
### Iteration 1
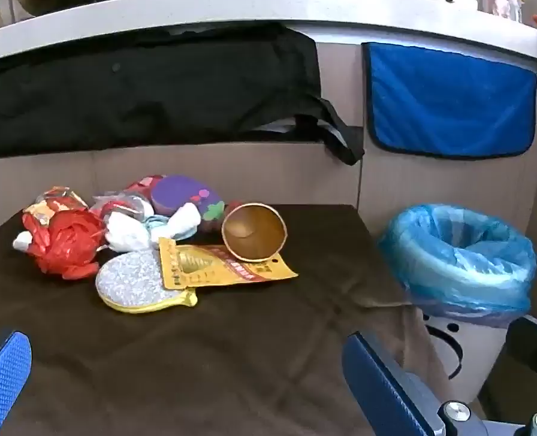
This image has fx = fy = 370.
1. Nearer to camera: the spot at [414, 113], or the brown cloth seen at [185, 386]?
The brown cloth seen at [185, 386]
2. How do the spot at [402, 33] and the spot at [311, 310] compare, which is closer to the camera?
The spot at [311, 310]

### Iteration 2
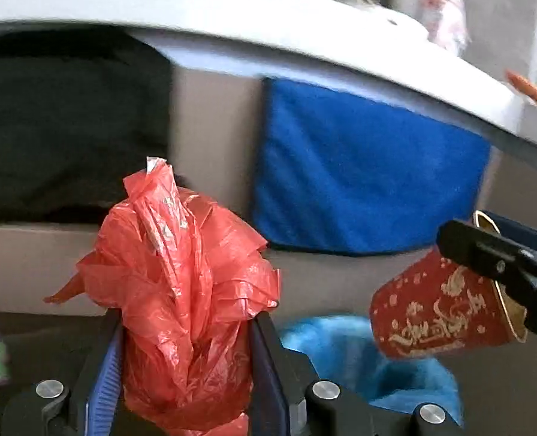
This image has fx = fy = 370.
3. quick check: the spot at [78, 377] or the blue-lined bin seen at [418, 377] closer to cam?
The spot at [78, 377]
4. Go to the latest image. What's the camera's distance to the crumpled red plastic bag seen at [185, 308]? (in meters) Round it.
Around 0.10 m
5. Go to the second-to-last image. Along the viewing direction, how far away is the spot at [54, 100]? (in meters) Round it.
Around 0.50 m
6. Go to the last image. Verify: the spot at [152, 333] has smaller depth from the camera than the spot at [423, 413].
No
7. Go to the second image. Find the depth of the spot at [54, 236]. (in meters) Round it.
Around 0.30 m
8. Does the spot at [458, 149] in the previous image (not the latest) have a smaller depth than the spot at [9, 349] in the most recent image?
No
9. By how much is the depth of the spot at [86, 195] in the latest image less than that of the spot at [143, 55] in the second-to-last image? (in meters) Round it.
0.20 m
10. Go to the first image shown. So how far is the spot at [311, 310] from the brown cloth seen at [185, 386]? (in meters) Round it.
Around 0.15 m
